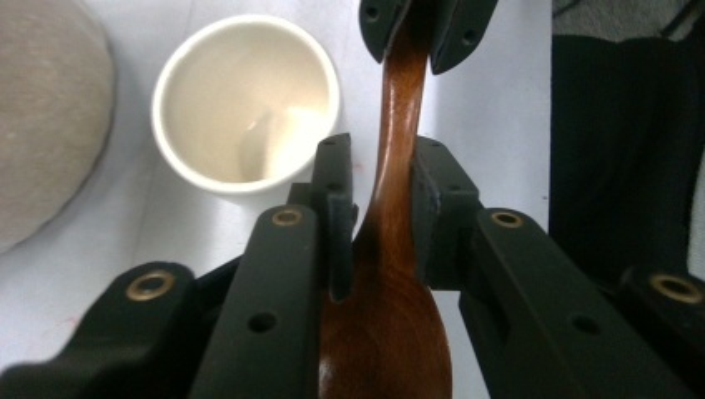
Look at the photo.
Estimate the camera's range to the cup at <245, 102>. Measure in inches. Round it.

6

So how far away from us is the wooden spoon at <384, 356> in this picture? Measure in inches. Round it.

4

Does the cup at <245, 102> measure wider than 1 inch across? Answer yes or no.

yes

